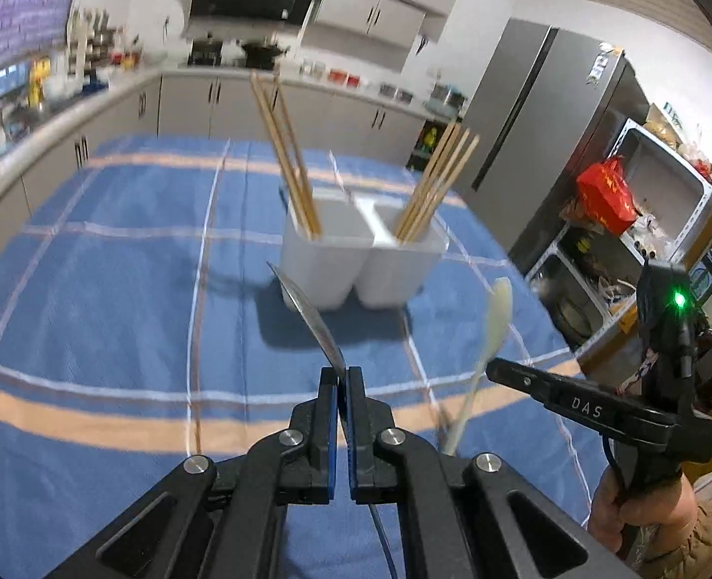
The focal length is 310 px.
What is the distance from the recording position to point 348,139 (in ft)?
6.896

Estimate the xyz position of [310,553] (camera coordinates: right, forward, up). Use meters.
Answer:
(-0.028, 0.148, -0.179)

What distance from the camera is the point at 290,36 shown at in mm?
1752

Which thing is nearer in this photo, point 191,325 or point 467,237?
point 191,325

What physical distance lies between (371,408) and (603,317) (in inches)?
66.62

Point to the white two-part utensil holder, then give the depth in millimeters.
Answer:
(328, 259), 250 millimeters

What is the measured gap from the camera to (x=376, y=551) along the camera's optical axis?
161 mm

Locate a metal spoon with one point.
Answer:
(309, 319)

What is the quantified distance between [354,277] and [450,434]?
175 mm

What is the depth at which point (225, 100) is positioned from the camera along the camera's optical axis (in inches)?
63.25

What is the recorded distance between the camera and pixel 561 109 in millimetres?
1076

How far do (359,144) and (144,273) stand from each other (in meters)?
2.205

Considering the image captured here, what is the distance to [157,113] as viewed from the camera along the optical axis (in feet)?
4.782

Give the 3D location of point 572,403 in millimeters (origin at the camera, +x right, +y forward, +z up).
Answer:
(122, 130, -62)

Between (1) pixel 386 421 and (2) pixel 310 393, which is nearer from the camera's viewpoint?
(1) pixel 386 421

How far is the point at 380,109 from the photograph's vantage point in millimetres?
1974

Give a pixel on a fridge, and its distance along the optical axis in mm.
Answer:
(542, 130), 1220 mm

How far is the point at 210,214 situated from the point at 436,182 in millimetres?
282

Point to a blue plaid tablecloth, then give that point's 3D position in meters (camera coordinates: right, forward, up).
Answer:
[120,289], at (-0.229, 0.234, 0.002)

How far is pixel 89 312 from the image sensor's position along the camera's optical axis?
203 mm

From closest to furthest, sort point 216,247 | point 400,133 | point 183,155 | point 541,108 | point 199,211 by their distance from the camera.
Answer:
point 216,247, point 199,211, point 183,155, point 541,108, point 400,133
